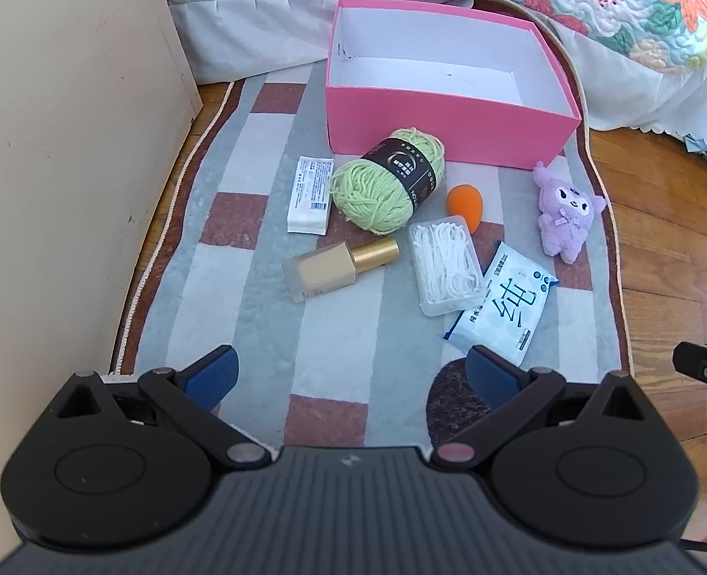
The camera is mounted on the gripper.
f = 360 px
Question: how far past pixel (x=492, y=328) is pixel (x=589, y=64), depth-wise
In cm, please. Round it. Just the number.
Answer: 5

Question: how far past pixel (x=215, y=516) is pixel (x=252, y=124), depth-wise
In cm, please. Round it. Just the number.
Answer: 37

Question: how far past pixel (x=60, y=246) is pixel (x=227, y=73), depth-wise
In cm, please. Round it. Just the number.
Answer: 22

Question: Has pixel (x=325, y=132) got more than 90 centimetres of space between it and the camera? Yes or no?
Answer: No

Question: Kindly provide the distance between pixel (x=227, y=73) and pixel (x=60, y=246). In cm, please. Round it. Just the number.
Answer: 36

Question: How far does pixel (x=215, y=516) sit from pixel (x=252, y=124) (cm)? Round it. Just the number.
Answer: 46

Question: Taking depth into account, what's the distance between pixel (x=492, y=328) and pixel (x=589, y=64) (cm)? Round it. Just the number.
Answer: 42

